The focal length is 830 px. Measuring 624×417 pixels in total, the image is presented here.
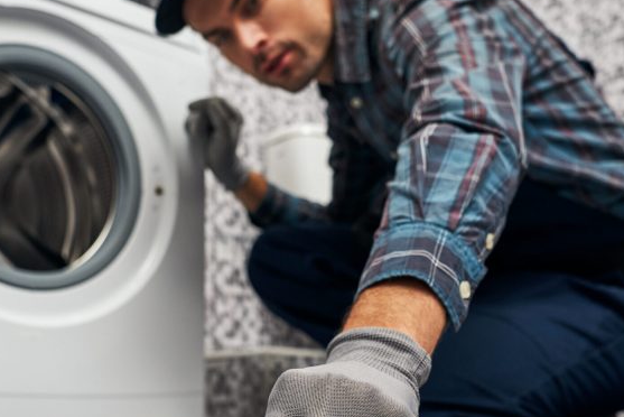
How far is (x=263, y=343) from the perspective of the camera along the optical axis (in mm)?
2054

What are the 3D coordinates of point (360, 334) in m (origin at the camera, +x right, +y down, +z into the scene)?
(0.04, 0.12, 0.76)

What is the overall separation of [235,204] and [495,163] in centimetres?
118

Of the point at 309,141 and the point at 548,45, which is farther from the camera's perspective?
the point at 309,141

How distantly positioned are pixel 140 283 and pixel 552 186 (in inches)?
27.3

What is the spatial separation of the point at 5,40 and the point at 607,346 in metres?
1.05

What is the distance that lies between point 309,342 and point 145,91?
0.90 meters

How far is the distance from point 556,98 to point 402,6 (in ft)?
1.01

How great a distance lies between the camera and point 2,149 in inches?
59.7

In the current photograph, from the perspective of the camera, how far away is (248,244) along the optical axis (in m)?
2.07

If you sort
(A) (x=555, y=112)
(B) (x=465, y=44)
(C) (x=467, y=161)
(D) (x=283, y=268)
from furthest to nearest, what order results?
(D) (x=283, y=268) > (A) (x=555, y=112) > (B) (x=465, y=44) > (C) (x=467, y=161)

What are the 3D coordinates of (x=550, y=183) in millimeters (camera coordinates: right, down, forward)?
(371, -38, 1310)

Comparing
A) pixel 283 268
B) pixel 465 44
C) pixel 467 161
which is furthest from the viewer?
pixel 283 268

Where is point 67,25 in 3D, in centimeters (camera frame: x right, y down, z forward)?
(-41, -30, 140)

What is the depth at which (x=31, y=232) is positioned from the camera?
1519 millimetres

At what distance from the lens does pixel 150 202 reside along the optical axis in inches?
57.7

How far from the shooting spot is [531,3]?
7.79ft

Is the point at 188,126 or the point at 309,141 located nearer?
the point at 188,126

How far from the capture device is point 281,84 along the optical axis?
143 centimetres

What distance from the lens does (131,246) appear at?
56.2 inches

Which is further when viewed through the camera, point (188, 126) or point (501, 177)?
point (188, 126)

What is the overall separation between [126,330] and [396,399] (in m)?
0.79

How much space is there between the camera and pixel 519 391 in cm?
117
